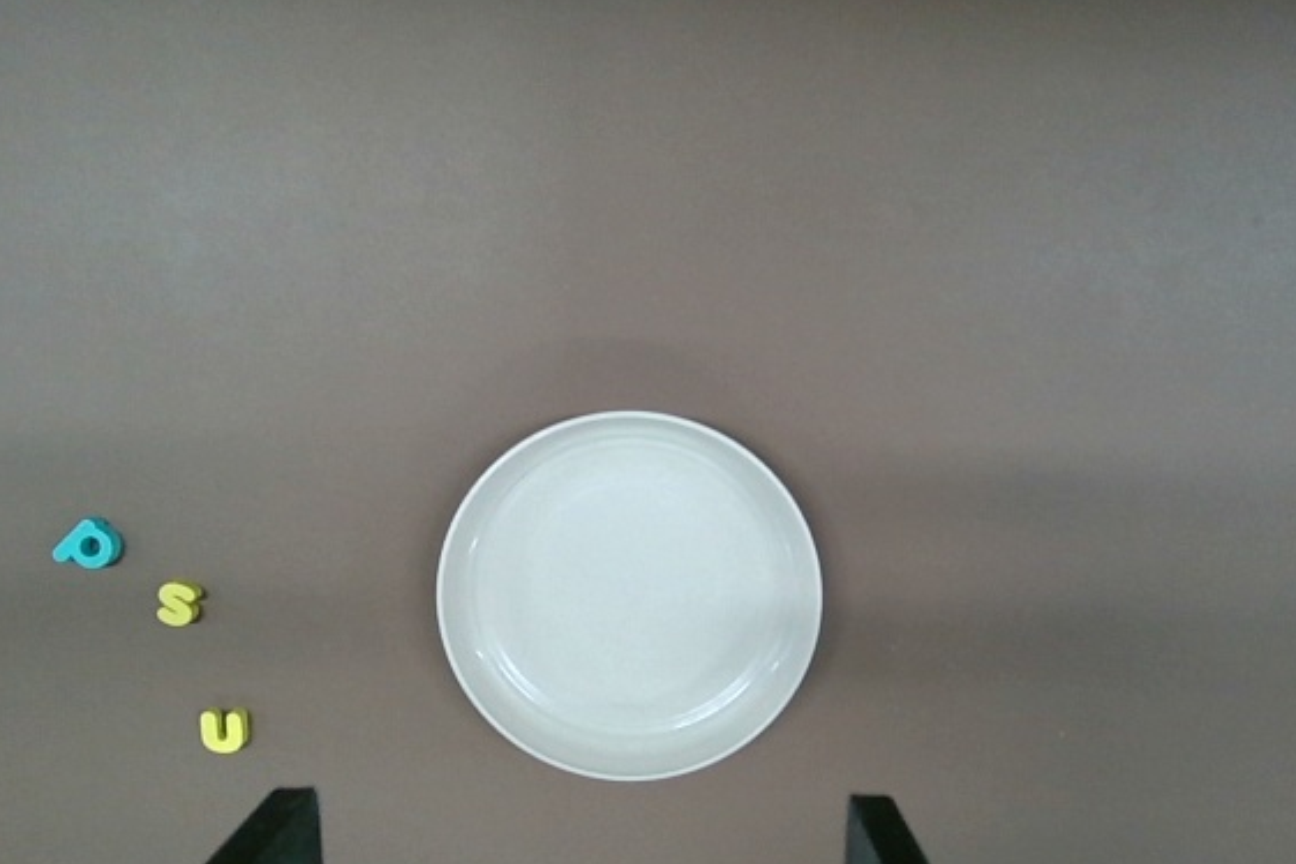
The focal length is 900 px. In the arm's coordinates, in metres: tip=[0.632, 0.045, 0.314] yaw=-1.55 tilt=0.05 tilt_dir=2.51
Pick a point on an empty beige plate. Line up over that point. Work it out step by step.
Empty beige plate: at (629, 597)
Going straight down, the gripper lands at: (641, 509)
Offset right in the picture ≈ -0.007 m
Offset up in the picture ≈ -0.048 m
Picture right, in the arm's axes = (cos(yaw), sin(yaw)) = (cos(-1.55), sin(-1.55)) = (0.021, -1.000)
Picture up, in the arm's axes = (-sin(yaw), cos(yaw)) = (1.000, 0.021)
Move = offset right · picture right + offset up · picture up = -0.007 · (0.021, -1.000) + (-0.048) · (1.000, 0.021) = (-0.048, 0.006) m
New position = tip + move = (0.632, 0.045) + (-0.048, 0.006) = (0.584, 0.051) m
Length of the move = √((-0.048)² + 0.006²) = 0.048 m
Already lined up (within 0.02 m)? 0.048 ≥ 0.02, so no
